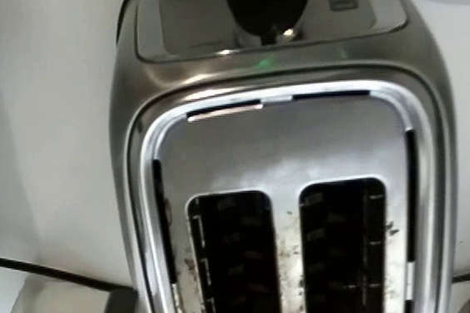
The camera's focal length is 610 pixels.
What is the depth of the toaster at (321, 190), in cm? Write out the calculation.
Physical size ≈ 14.2 cm
Opposite edges: (121, 215), (454, 174)
Size in pixels = √((454 − 121)² + (215 − 174)²) = 336 px
Distance = focal length × physical size / size in pixels = 610 × 14.2 / 336 = 25.8 cm
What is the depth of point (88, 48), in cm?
41.0
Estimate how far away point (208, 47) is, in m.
0.260
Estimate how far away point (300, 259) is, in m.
0.280
